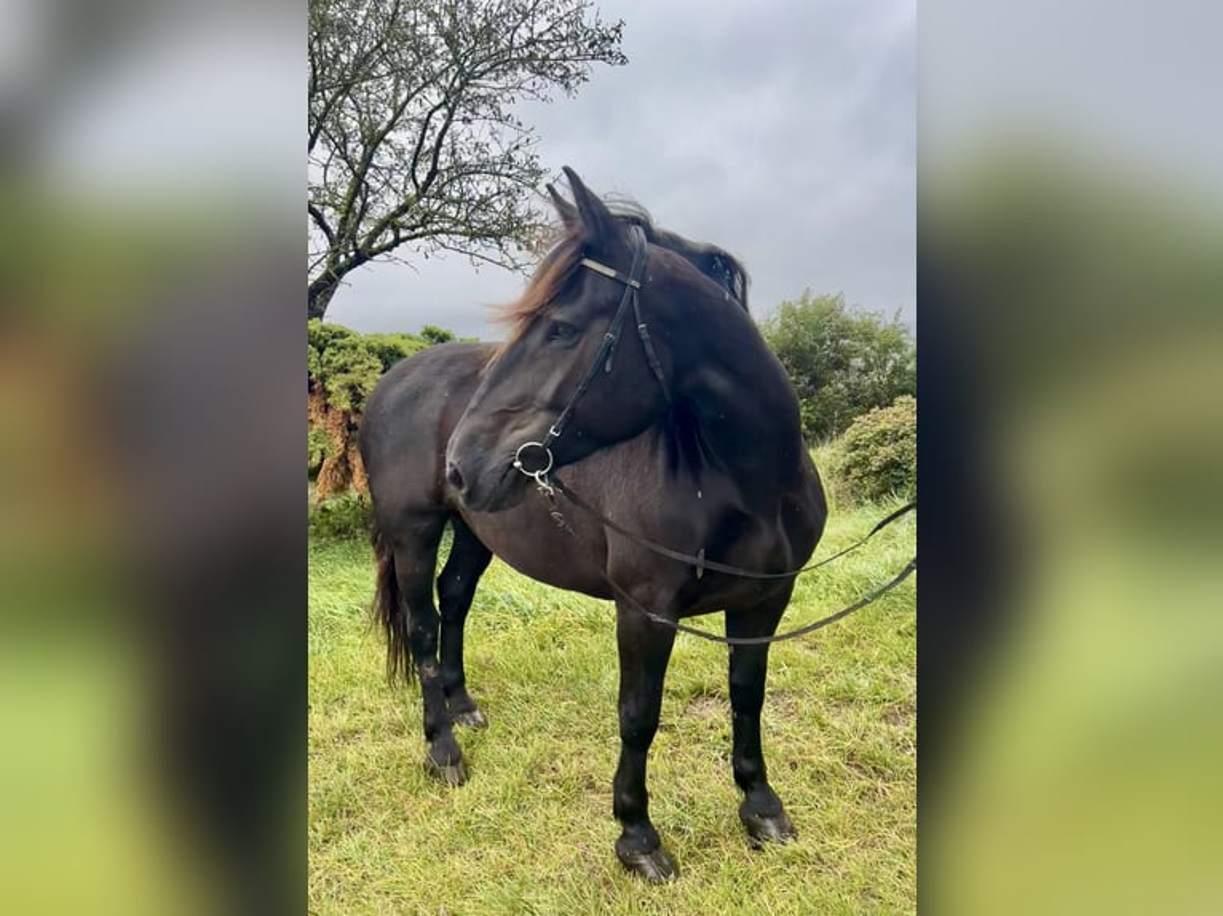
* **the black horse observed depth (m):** 2.12
